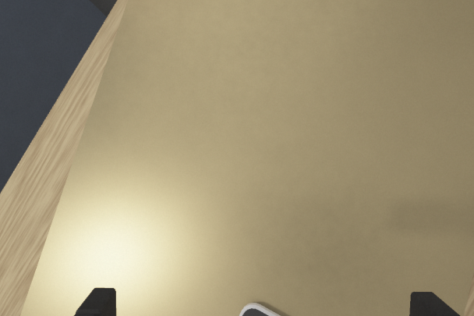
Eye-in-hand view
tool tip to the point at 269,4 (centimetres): 23.2
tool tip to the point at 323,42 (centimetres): 20.6
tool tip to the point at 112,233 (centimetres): 18.1
